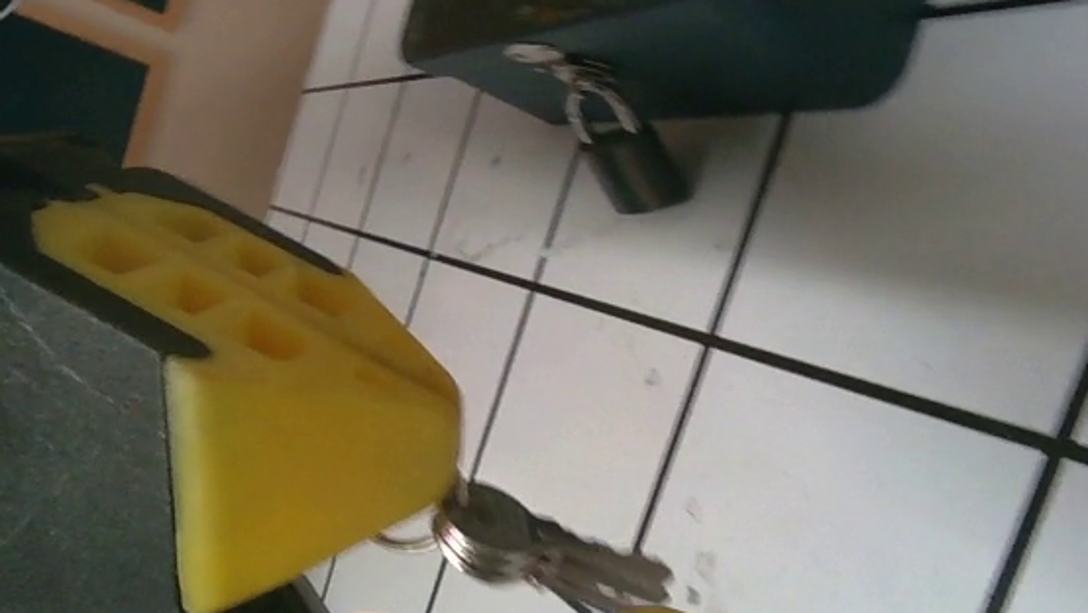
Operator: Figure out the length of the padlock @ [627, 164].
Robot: Measured end to end, the padlock @ [627, 164] is approximately 51 millimeters.
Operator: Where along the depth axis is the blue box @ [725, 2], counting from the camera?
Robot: From the look of it, the blue box @ [725, 2] is 174 millimeters from the camera.
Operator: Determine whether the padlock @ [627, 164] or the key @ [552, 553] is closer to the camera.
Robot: Between the padlock @ [627, 164] and the key @ [552, 553], the lens is nearest to the key.
